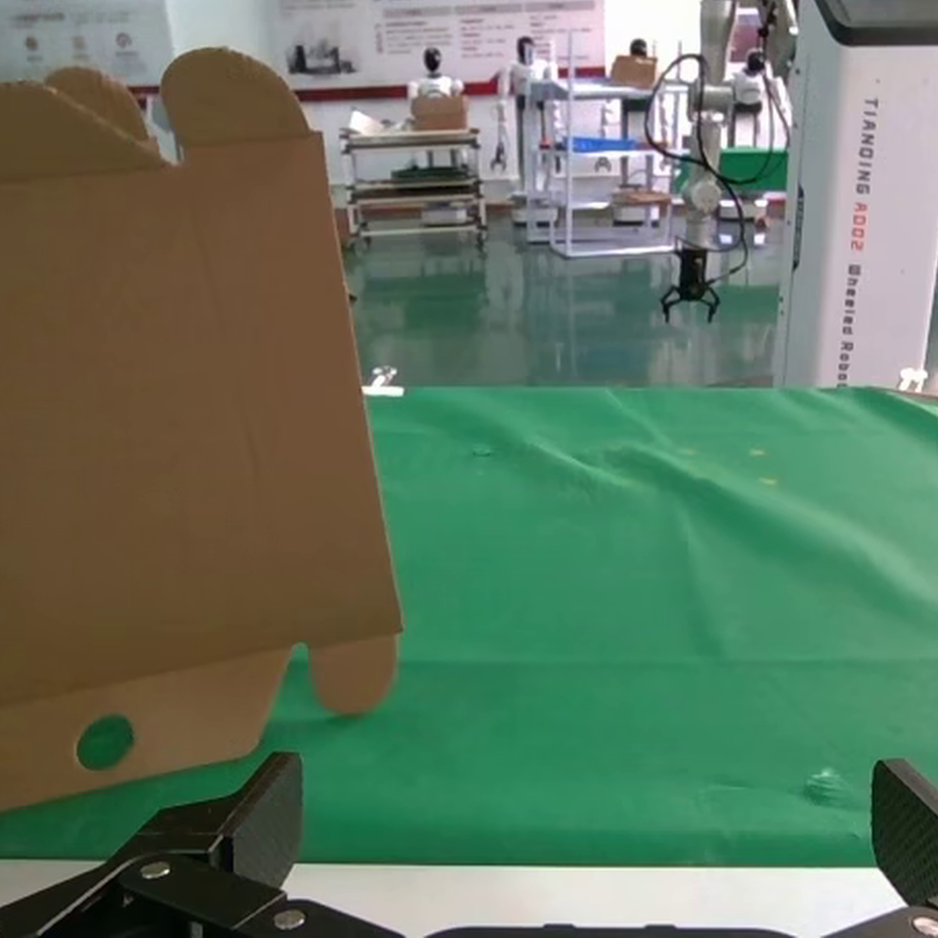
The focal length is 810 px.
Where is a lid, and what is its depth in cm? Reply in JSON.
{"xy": [124, 422], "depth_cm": 29.9}
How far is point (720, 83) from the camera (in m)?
1.608
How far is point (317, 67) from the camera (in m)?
4.796
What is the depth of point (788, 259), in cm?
152.9
